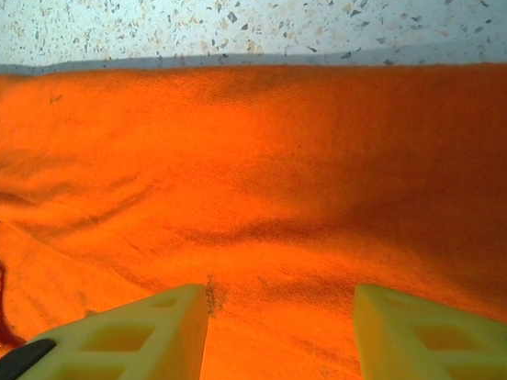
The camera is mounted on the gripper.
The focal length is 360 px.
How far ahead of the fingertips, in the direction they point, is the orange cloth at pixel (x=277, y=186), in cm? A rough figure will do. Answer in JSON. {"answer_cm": 4}
